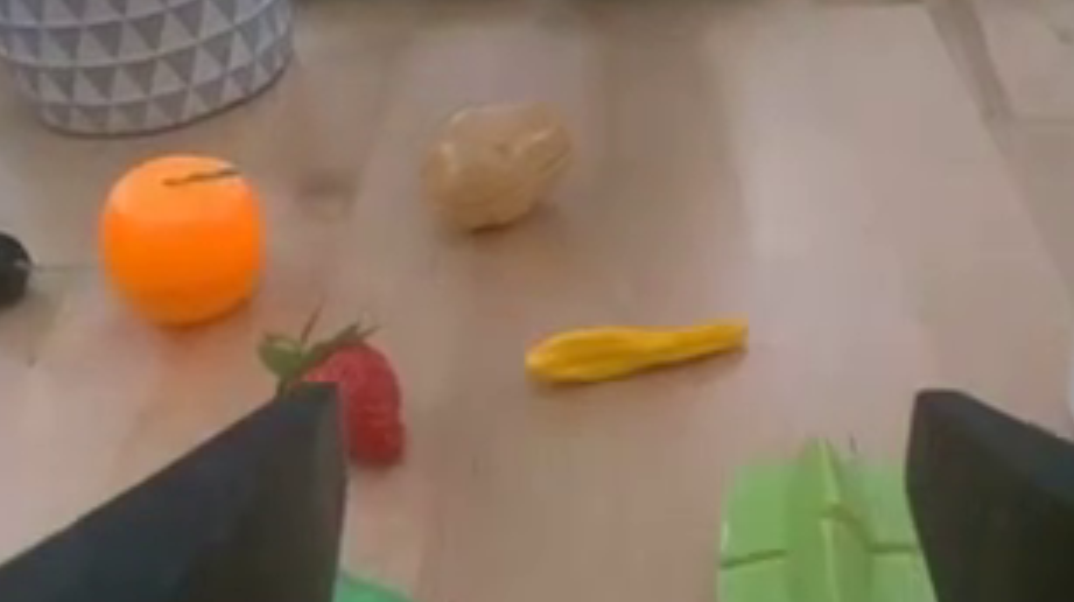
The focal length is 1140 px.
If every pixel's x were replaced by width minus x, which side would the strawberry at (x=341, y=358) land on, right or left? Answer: right
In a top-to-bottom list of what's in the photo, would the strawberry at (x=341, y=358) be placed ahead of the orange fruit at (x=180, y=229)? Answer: no
